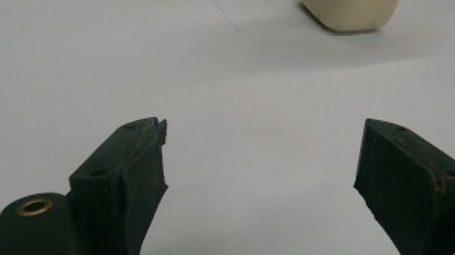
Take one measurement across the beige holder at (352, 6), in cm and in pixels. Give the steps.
Actual size ~ 8.6 cm
Opposite edges: (305, 6), (395, 6)
Apparent size = 395 - 305 = 90 px
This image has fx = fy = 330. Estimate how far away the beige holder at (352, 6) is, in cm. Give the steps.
Depth = focal length * actual size / apparent size = 330 * 8.6 / 90 = 31.5 cm
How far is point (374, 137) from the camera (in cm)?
10.0
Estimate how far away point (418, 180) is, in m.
0.081
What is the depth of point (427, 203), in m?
0.078
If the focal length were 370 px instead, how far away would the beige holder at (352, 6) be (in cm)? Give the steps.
Depth = focal length * actual size / apparent size = 370 * 8.6 / 90 = 35.4 cm
